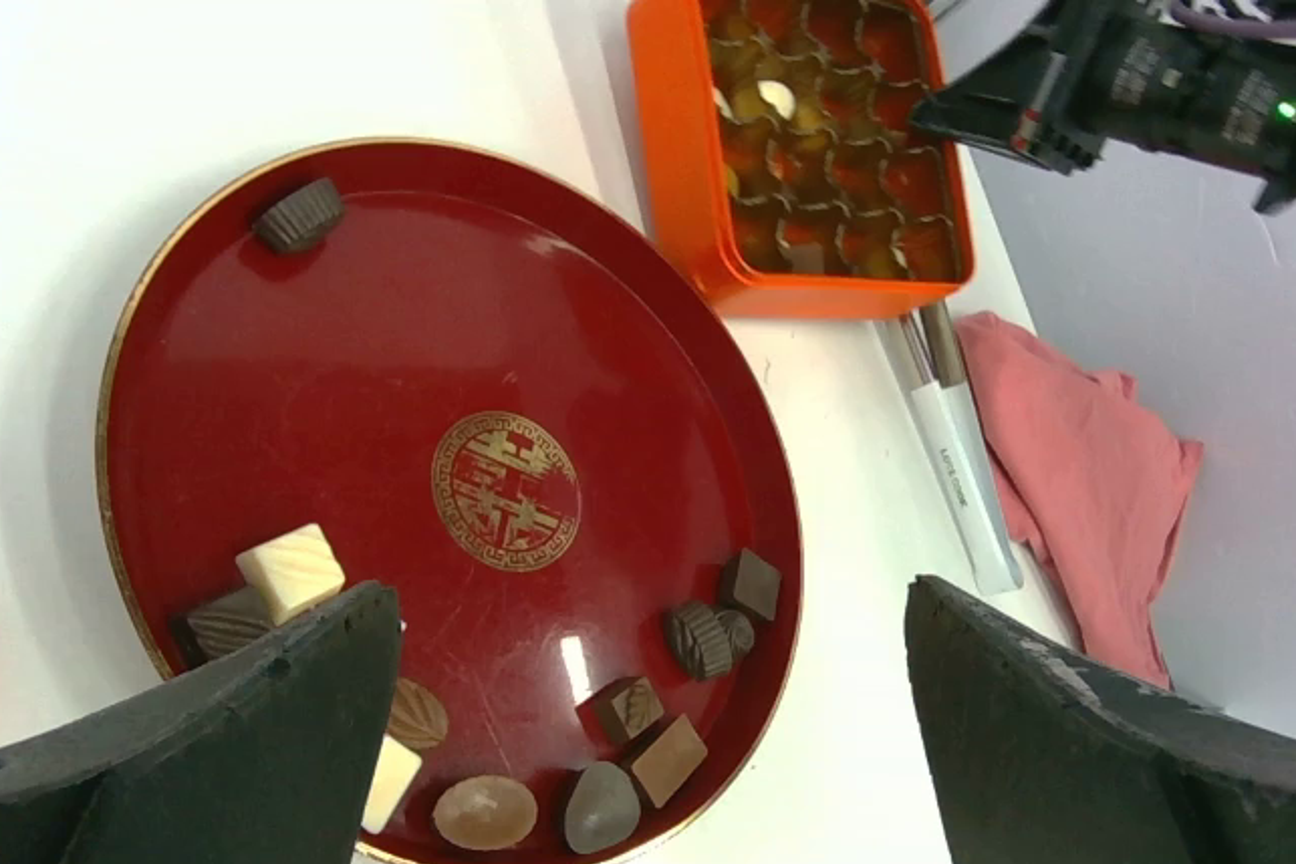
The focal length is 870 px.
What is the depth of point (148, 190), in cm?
31.1
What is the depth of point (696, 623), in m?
0.379
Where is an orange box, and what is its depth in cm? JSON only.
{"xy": [744, 291], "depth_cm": 44.5}
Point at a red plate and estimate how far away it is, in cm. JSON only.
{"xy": [371, 383], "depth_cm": 33.9}
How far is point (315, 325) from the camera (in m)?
0.331
